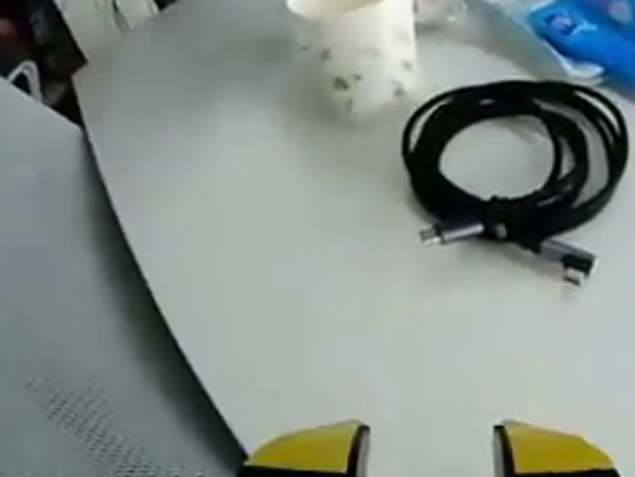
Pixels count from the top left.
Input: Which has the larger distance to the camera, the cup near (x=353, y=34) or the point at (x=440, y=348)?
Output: the cup near (x=353, y=34)
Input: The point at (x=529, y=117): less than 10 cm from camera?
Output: No
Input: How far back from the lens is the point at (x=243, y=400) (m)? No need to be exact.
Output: The point at (x=243, y=400) sits about 0.19 m away.
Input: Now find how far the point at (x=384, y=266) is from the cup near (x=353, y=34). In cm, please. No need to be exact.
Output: That's roughly 11 cm.
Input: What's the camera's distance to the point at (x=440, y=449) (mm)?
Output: That's 153 mm.
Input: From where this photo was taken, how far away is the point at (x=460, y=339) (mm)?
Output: The point at (x=460, y=339) sits about 175 mm away.
